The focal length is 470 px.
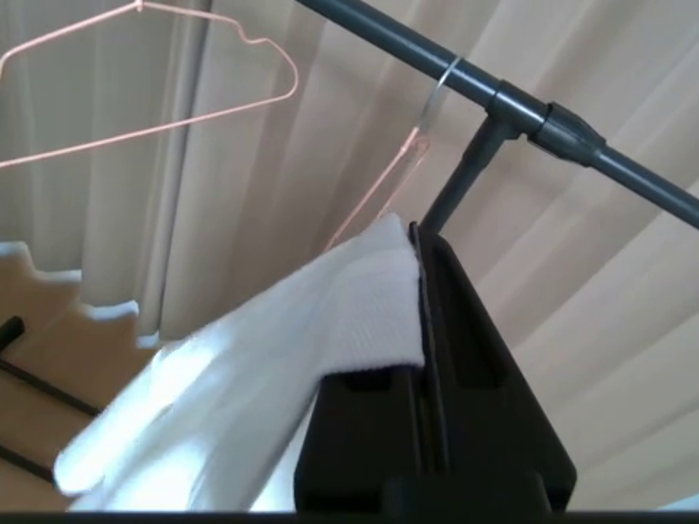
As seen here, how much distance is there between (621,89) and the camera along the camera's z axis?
25.15 inches

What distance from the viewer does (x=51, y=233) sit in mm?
1302

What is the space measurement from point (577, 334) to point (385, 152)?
0.535 meters

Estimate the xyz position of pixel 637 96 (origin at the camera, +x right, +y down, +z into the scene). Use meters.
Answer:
(0.399, -0.229, 0.633)

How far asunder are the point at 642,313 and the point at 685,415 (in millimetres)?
322

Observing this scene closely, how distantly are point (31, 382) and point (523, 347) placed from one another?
1201 millimetres

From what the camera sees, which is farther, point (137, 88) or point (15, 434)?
point (15, 434)

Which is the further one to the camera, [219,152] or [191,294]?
[191,294]

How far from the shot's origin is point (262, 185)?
99.2 cm

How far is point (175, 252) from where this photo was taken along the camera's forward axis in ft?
3.761

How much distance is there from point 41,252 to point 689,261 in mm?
1552

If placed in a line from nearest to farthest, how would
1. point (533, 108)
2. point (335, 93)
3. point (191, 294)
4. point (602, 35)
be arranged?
point (533, 108) < point (602, 35) < point (335, 93) < point (191, 294)

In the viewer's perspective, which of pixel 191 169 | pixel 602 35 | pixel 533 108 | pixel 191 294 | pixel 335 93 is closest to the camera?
pixel 533 108

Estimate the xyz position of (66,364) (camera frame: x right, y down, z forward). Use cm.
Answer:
(-75.1, 27.3, 127.7)

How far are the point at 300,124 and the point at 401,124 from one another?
0.179 metres

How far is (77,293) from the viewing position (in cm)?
142.0

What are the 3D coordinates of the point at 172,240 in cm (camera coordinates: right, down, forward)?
(-41.1, -4.9, 111.8)

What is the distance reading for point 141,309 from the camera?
4.341 feet

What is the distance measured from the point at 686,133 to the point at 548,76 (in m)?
0.208

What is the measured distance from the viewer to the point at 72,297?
4.615ft

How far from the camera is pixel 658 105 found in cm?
63.2

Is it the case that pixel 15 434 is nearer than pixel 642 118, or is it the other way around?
pixel 642 118

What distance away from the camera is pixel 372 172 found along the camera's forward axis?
0.892 meters
